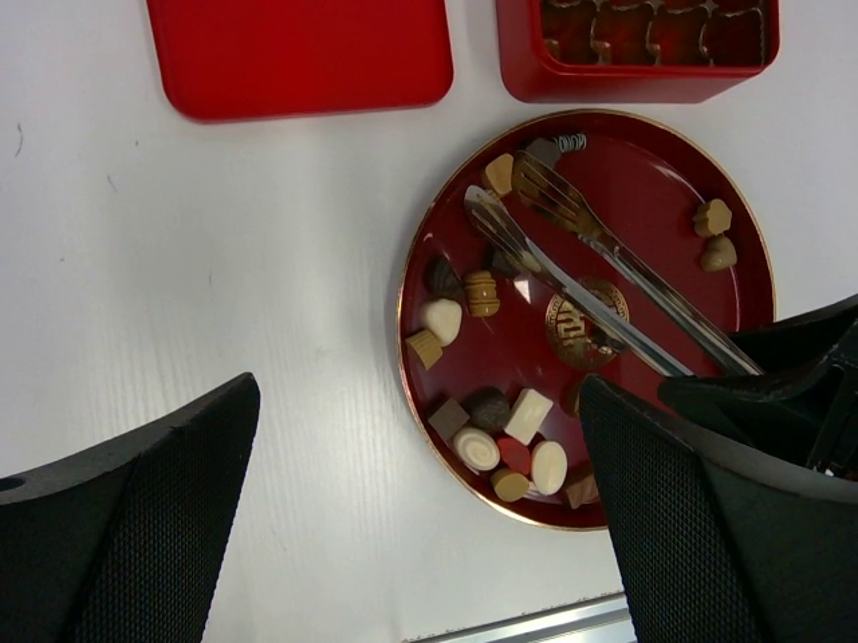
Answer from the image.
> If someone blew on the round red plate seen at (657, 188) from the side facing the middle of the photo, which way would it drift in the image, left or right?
right
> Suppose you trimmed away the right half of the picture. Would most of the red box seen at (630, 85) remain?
no
